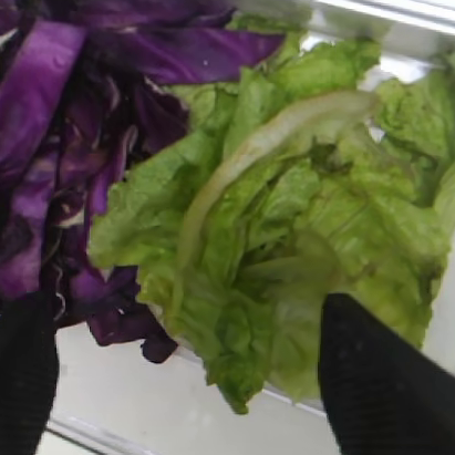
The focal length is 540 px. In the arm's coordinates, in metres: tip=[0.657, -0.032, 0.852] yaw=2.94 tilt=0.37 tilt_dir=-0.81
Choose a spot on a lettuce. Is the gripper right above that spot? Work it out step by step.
Lettuce: pixel (307, 236)
Spot straight below the gripper: (229, 277)
Gap right in the image ≈ 0.021 m
Gap up in the image ≈ 0.010 m
Image right, in the arm's axes = (cos(yaw), sin(yaw)) = (cos(2.94), sin(2.94)) = (-0.980, 0.200)
Image up, in the arm's axes = (-sin(yaw), cos(yaw)) = (-0.200, -0.980)
Move = gap right × image right + gap up × image up = 0.021 × (-0.980, 0.200) + 0.010 × (-0.200, -0.980) = (-0.023, -0.006) m
Goal = tip + move = (0.657, -0.032) + (-0.023, -0.006) = (0.634, -0.038) m
Distance to move = √((-0.023)² + (-0.006)²) = 0.024 m
Lined up (within 0.02 m)? 0.024 ≥ 0.02, so no
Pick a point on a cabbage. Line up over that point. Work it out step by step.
Cabbage: pixel (20, 125)
Spot straight below the gripper: (229, 277)
Gap right in the image ≈ -0.070 m
Gap up in the image ≈ 0.042 m
Image right, in the arm's axes = (cos(yaw), sin(yaw)) = (cos(2.94), sin(2.94)) = (-0.980, 0.200)
Image up, in the arm's axes = (-sin(yaw), cos(yaw)) = (-0.200, -0.980)
Move = gap right × image right + gap up × image up = -0.070 × (-0.980, 0.200) + 0.042 × (-0.200, -0.980) = (0.060, -0.055) m
Goal = tip + move = (0.657, -0.032) + (0.060, -0.055) = (0.717, -0.087) m
Distance to move = √(0.060² + (-0.055)²) = 0.081 m
Already lined up (within 0.02 m)? 0.081 ≥ 0.02, so no
